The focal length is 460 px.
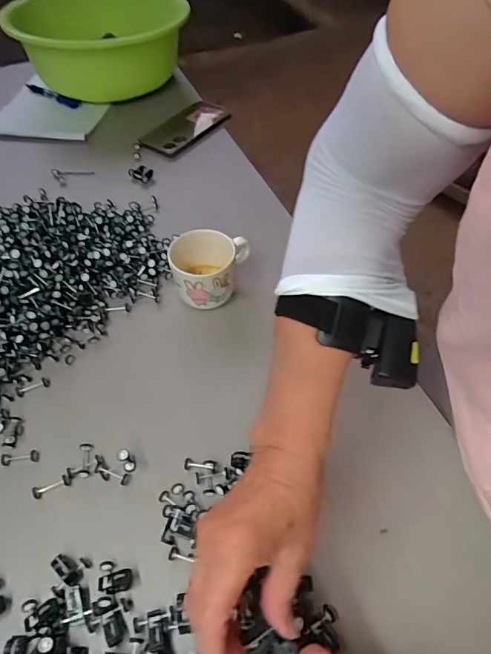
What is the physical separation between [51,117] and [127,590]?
2.366ft

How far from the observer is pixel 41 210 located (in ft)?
1.77

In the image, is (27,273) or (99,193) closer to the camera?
(27,273)

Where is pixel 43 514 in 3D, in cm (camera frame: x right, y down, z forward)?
(-17.6, 16.3, 40.0)

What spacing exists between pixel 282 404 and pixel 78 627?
23.5 centimetres

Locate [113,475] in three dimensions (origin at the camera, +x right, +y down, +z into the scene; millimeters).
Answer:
(-120, 134, 417)

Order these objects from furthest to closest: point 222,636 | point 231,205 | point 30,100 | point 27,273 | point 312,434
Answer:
point 30,100 > point 231,205 > point 27,273 > point 312,434 > point 222,636

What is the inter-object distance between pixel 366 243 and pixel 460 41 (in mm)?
126

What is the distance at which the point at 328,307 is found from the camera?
1.011ft

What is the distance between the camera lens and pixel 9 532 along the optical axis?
0.39 metres

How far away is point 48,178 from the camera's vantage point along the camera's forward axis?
67.5 centimetres

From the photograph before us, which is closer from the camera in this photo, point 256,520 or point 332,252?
point 256,520

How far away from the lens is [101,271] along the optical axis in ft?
1.80

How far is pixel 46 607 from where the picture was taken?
35.1 centimetres

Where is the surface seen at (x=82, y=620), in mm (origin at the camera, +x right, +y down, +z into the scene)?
(-124, 224, 351)

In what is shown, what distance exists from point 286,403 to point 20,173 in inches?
22.43

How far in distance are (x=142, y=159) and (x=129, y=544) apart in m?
0.55

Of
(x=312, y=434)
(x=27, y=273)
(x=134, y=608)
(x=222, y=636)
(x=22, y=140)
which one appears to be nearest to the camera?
(x=222, y=636)

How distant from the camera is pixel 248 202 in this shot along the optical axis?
26.21 inches

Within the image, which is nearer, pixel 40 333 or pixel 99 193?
pixel 40 333

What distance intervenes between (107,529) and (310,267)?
10.92 inches

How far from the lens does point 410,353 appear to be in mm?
329

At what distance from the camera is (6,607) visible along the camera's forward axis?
0.36 m
